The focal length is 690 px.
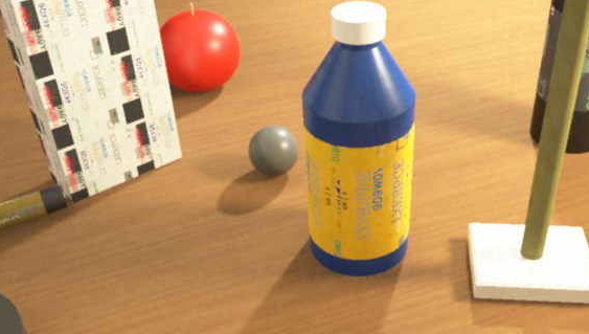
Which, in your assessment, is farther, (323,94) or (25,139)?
(25,139)

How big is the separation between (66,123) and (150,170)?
85 mm

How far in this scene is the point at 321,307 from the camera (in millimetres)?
433

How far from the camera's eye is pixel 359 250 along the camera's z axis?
0.441 metres

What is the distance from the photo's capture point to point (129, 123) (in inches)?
21.16

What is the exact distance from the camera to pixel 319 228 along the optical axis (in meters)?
0.447

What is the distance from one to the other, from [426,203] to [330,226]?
0.353ft

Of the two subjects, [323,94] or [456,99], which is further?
[456,99]

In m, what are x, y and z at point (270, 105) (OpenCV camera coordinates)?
(-0.022, -0.058, 0.649)

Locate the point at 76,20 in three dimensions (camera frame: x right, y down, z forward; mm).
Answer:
(-147, -99, 478)

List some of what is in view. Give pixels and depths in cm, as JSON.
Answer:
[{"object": "ball", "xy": [273, 151], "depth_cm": 52.8}, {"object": "bottle", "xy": [359, 148], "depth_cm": 39.6}, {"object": "battery", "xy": [17, 210], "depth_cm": 51.1}, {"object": "box", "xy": [89, 62], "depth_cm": 49.6}]

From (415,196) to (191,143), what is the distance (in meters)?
0.201

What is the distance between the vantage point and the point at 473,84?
662 millimetres

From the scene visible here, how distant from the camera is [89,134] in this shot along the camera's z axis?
521 mm

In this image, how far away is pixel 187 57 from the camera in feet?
2.066

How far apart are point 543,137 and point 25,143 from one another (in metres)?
0.439

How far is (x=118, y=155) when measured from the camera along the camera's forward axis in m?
0.544
